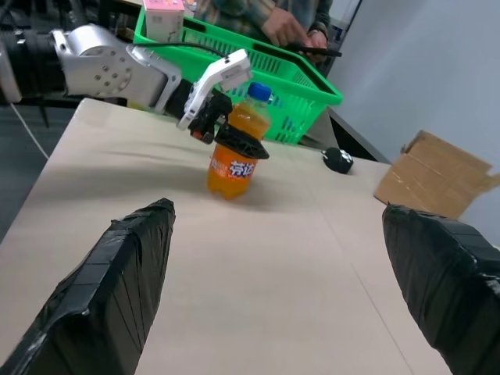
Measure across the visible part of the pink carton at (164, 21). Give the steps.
Real size: about 6.0 cm
Endpoints: (145, 21), (183, 21)
Size in pixels = 183 - 145 = 38 px
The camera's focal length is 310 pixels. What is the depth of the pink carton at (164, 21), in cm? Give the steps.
Distance from the camera = focal length * real size / size in pixels = 310 * 6.0 / 38 = 48.9 cm
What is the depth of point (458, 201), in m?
0.501
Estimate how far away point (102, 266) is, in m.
0.062
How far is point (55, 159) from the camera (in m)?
0.388
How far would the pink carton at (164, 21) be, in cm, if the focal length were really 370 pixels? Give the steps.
Distance from the camera = focal length * real size / size in pixels = 370 * 6.0 / 38 = 58.4 cm
